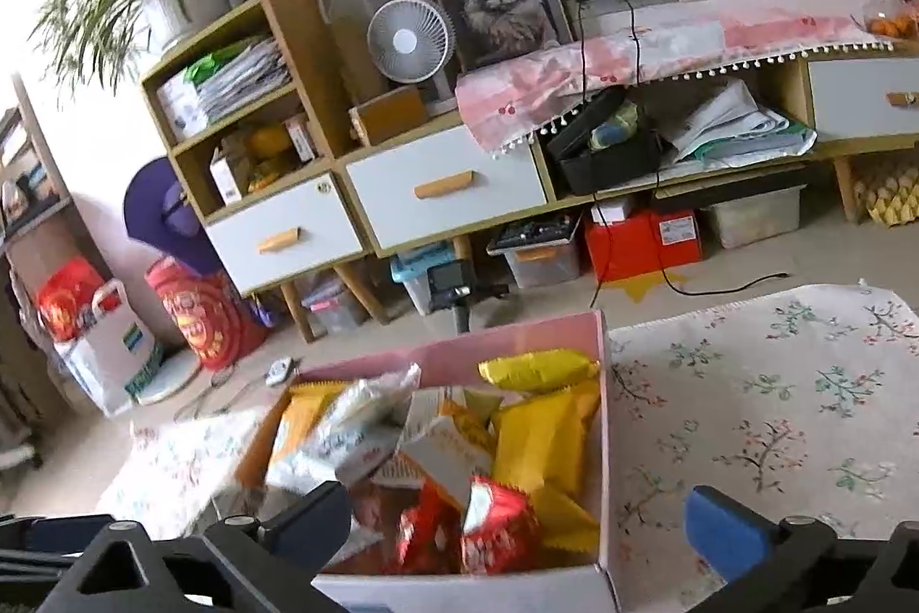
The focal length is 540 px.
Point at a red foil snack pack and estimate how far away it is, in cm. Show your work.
Position in the image: (501, 530)
Opposite edges: (464, 522), (539, 532)
Size in pixels = sqrt((539 - 464)^2 + (532 - 522)^2) = 76 px
Physical size: about 3.0 cm
Depth = focal length * physical size / size in pixels = 540 * 3.0 / 76 = 21.3 cm
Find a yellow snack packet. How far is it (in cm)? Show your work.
Position in the image: (541, 435)
Opposite edges: (495, 433), (586, 437)
Size in pixels = sqrt((586 - 495)^2 + (437 - 433)^2) = 91 px
Physical size: about 4.8 cm
Depth = focal length * physical size / size in pixels = 540 * 4.8 / 91 = 28.5 cm
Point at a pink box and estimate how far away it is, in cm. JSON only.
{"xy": [581, 592], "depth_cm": 20.9}
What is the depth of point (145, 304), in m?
1.480
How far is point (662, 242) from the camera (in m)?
1.020
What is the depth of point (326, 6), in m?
0.920
